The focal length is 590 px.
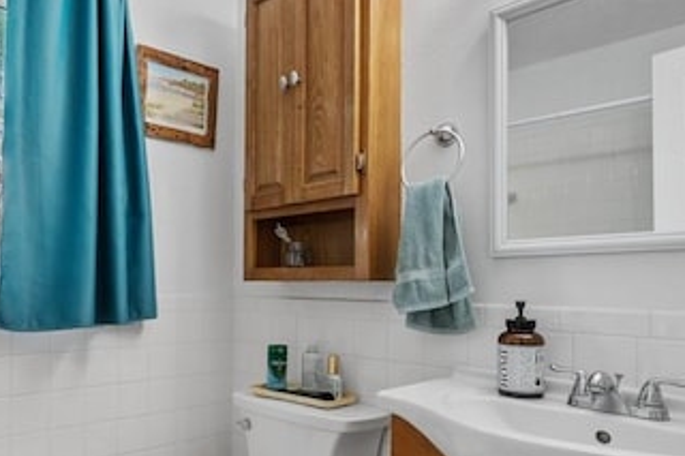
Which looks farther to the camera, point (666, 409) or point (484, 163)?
point (484, 163)

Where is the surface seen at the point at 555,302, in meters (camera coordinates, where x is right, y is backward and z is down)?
(0.44, -1.39, 0.17)

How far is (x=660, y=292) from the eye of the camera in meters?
1.27

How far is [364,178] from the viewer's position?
157 centimetres

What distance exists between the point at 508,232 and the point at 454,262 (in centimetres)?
13

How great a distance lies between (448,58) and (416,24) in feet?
0.48

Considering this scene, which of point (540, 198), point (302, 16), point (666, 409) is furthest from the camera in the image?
point (302, 16)

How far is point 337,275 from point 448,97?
1.67 feet

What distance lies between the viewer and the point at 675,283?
1.26m

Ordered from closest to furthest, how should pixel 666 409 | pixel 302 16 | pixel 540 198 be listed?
pixel 666 409 < pixel 540 198 < pixel 302 16

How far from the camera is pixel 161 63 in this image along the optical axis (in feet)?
6.16

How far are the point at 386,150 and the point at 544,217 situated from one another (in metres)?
0.42

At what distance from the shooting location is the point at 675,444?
1079 millimetres

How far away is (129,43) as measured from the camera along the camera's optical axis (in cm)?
169

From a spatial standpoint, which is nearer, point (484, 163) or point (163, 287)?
point (484, 163)

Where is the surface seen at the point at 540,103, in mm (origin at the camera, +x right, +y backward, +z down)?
(407, -1473, -256)

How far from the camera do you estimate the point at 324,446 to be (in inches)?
56.9

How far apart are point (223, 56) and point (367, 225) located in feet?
3.00

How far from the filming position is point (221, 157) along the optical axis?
206 cm

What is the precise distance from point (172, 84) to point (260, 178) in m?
0.45

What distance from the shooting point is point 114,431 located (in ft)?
5.34

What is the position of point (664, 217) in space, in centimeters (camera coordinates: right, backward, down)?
(58, -129, -1)

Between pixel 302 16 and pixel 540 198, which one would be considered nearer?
pixel 540 198
